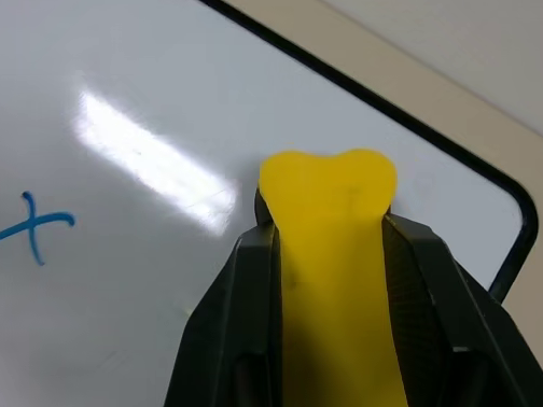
Estimate the camera's range to the surface at 493,290. ~11.8 cm.
In this photo, does the eraser located at 331,292 lie less than 22 cm from the point the shot was taken from? Return a boolean. True
Tell me if the surface at 138,173 is farther away than the surface at 405,258. Return a boolean. True
Work out how far the surface at 260,20 is from the camera's viewpoint. ~14.2 cm.
What's the depth of the surface at 486,350 in this frame? ~6.1 cm.
what depth is the surface at 397,80 at ~13.8 cm.
Tell me the distance between the surface at 486,350 and the eraser located at 331,292. ~4.0 cm.
